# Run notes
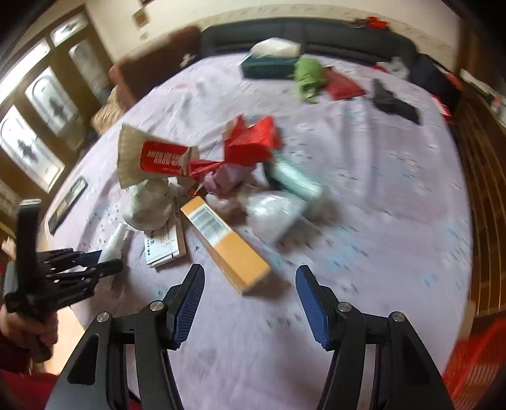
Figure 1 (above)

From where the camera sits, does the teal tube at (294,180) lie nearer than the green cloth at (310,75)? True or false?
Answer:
true
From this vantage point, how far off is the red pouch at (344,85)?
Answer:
~30.4 centimeters
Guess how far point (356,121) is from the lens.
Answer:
~26.2 centimeters
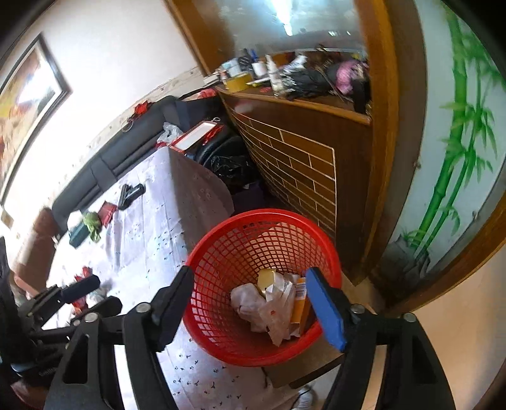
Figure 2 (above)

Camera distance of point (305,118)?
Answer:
~40.3 centimeters
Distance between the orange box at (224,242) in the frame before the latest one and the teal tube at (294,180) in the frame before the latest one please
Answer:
~8.5 centimeters
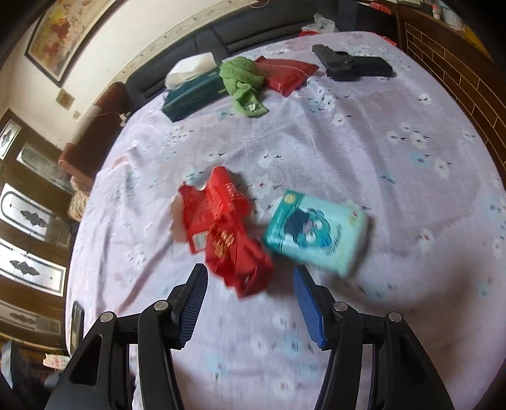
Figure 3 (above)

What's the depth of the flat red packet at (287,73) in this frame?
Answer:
~24.5 centimeters
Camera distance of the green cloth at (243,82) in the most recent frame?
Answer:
~25.3 centimeters
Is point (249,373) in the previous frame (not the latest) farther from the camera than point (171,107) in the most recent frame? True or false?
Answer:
false
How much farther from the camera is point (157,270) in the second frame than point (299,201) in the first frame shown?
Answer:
16.1 centimeters
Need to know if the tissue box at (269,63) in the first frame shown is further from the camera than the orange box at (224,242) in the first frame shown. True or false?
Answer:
true
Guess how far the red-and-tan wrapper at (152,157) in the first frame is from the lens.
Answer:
~19.4 centimeters
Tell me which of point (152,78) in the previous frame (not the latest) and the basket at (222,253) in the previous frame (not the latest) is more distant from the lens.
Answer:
point (152,78) in the previous frame (not the latest)
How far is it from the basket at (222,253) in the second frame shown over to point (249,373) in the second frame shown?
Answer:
~20.2 centimeters
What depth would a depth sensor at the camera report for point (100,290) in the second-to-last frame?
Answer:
~33.6 centimeters
